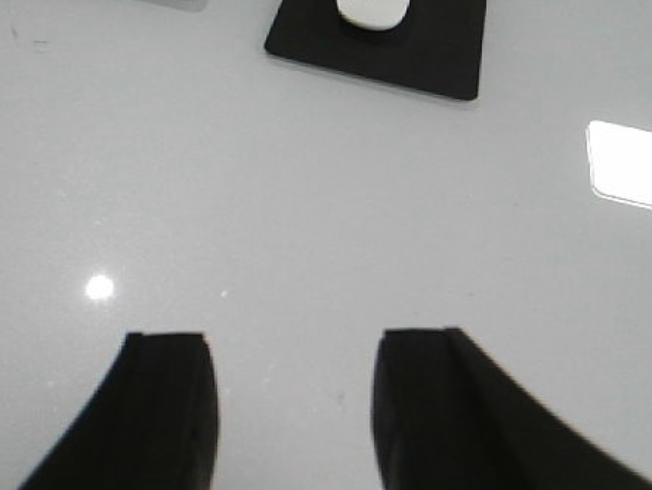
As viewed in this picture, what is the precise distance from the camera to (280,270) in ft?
1.388

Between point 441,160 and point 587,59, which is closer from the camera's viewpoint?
point 441,160

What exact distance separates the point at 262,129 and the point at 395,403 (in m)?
0.406

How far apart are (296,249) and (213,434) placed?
32.3 centimetres

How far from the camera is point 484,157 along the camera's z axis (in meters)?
0.508

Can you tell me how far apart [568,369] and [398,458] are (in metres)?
0.347

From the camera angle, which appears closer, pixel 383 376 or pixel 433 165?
pixel 383 376

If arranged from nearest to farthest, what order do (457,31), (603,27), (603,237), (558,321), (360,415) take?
(360,415)
(558,321)
(603,237)
(457,31)
(603,27)

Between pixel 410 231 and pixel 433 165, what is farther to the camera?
pixel 433 165

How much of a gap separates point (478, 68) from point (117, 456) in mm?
524

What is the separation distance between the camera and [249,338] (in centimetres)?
39.4

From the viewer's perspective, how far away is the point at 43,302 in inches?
15.15

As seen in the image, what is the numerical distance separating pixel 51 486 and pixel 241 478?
285 millimetres

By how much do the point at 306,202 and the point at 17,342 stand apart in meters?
0.186

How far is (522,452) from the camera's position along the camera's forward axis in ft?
0.272

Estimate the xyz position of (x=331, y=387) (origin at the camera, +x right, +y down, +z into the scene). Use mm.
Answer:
(3, 73, 385)

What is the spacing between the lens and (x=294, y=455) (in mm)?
361

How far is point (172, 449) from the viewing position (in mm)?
84

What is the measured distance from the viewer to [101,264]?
1.329 feet

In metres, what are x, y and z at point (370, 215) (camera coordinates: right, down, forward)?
(0.028, -0.019, 0.459)

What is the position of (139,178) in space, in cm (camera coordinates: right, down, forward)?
(-11.6, -4.1, 44.7)

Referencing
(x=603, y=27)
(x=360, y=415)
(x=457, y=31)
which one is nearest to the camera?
(x=360, y=415)

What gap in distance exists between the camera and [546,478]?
0.256 ft
